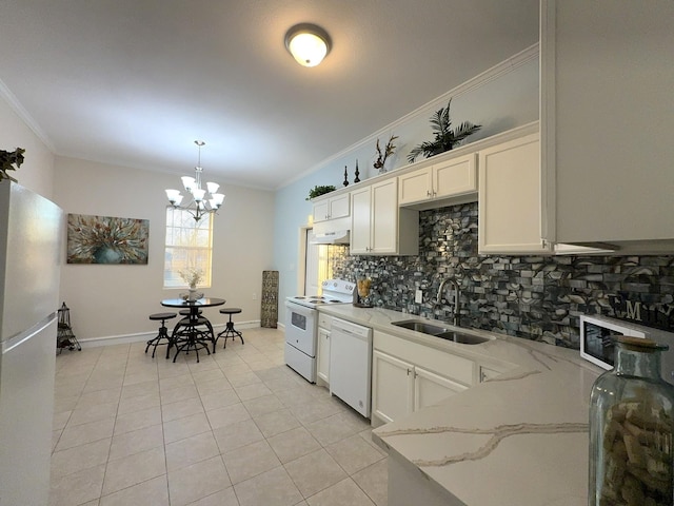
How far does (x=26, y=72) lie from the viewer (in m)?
2.41

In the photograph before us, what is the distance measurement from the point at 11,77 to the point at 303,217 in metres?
3.55

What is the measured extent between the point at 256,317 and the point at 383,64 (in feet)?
16.7

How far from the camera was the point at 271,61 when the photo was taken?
222 cm

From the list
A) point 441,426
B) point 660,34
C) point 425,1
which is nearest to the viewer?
point 660,34

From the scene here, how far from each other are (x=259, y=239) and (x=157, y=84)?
367 cm

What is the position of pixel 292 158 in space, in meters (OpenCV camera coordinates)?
(-0.69, -1.44, 4.35)

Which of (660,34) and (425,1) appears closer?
(660,34)

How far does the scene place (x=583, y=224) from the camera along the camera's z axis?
66 cm

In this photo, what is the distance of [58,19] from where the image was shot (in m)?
1.88

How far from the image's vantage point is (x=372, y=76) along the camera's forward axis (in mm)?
2391

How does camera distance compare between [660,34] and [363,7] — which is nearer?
[660,34]

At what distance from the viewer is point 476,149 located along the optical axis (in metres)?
2.06

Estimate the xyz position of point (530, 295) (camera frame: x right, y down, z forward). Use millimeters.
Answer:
(1374, 303, 2020)

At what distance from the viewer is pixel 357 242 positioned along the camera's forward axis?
124 inches

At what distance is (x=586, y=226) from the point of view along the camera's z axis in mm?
657

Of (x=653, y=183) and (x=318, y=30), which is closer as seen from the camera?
(x=653, y=183)

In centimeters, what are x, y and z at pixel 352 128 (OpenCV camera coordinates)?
(18, -146, 332)

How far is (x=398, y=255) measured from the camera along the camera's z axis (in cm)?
291

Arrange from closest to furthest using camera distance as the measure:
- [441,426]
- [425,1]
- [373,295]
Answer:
[441,426], [425,1], [373,295]

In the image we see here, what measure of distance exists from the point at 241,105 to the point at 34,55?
1.54 meters

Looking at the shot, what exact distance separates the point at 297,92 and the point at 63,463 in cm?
338

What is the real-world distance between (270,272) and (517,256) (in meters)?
4.65
